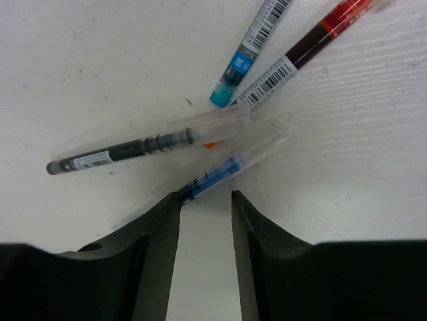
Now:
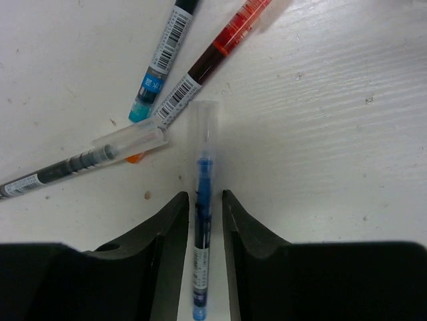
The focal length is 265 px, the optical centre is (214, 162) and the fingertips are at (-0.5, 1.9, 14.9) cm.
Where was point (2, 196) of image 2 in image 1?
[70, 169]
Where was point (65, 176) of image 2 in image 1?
[137, 156]
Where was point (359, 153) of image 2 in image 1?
out of view
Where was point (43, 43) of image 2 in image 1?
[122, 11]
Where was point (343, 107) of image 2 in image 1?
out of view
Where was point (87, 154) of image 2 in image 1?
[164, 135]
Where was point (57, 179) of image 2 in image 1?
[128, 158]
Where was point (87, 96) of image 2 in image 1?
[165, 73]
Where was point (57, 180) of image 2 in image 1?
[127, 159]
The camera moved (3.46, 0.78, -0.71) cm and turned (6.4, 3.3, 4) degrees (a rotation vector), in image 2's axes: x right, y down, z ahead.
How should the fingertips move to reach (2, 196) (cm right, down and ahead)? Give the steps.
Match in image 1: (70, 169)
Lens distortion: small
With the camera's turn undone = (70, 169) rotated by (-6.4, -3.3, -4) degrees = (50, 211)
Parallax in x = 50 - 2 = 48 px
Pixels from centre = 50 - 214 = -164 px
Depth = (focal length × move right - pixels from centre × move ahead) / parallax = (265 × 3.46 - (-164) × (-0.71)) / 48 = (916.9 - 116.44) / 48 = 800.46 / 48 = 16.7 cm
Right of the camera ≈ -13.6 cm
Down from the camera ≈ 2.2 cm
From the fingertips = (right, down, depth) - fingertips = (-13.6, 2.2, 16.7) - (-0.5, 1.9, 14.9) = (-13.1, 0.3, 1.8) cm
Between the fingers? no
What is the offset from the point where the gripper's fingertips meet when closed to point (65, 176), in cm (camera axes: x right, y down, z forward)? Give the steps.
Match in image 1: (137, 156)
Lens distortion: small
With the camera's turn undone = (137, 156) rotated by (-6.4, -3.3, -4) degrees = (121, 192)
Parallax in x = 121 - 65 = 56 px
Pixels from centre = 121 - 214 = -93 px
Depth = (focal length × move right - pixels from centre × move ahead) / parallax = (265 × 3.46 - (-93) × (-0.71)) / 56 = (916.9 - 66.03) / 56 = 850.87 / 56 = 15.2 cm
Right of the camera ≈ -8.7 cm
Down from the camera ≈ 0.8 cm
From the fingertips = (right, down, depth) - fingertips = (-8.7, 0.8, 15.2) - (-0.5, 1.9, 14.9) = (-8.2, -1.1, 0.3) cm
Between the fingers? no
